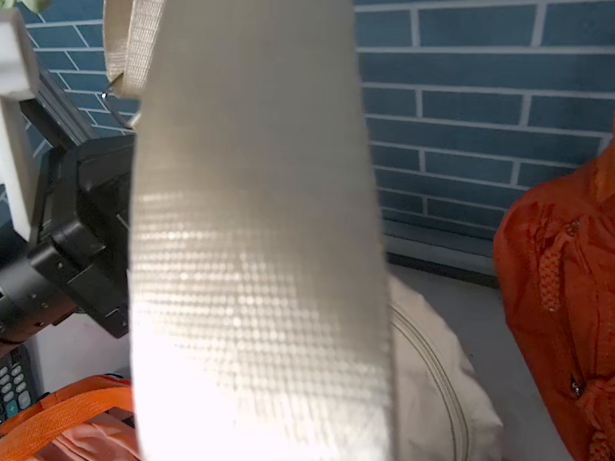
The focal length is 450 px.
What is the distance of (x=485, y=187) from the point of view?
1.798 ft

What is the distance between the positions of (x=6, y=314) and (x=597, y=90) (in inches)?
17.82

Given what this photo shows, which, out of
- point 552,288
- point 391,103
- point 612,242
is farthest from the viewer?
point 391,103

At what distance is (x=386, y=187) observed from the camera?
61.1 centimetres

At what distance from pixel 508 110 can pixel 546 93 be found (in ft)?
0.112

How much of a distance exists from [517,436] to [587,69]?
32.1cm

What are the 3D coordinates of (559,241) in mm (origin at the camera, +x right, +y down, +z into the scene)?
(205, 8, 426)

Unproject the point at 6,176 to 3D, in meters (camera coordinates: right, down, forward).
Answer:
(-0.129, -0.021, 0.171)

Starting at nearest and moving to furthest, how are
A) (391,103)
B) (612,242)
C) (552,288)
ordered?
(612,242) < (552,288) < (391,103)

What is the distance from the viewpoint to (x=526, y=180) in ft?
1.698

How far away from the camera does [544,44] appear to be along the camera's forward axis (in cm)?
39.1

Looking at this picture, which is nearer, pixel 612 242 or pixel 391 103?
pixel 612 242

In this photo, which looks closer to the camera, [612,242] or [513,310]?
[612,242]

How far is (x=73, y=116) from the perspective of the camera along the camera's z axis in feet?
2.427

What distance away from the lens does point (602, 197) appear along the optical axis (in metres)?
0.355

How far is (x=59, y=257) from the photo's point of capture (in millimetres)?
181

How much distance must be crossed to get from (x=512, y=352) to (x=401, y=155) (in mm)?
230

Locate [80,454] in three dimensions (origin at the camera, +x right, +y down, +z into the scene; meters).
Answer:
(-0.224, 0.206, 0.411)

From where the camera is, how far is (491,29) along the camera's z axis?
0.395m

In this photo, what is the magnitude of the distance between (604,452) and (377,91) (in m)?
0.362

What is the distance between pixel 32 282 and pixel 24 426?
0.318 meters

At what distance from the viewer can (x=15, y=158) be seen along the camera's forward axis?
0.555 ft
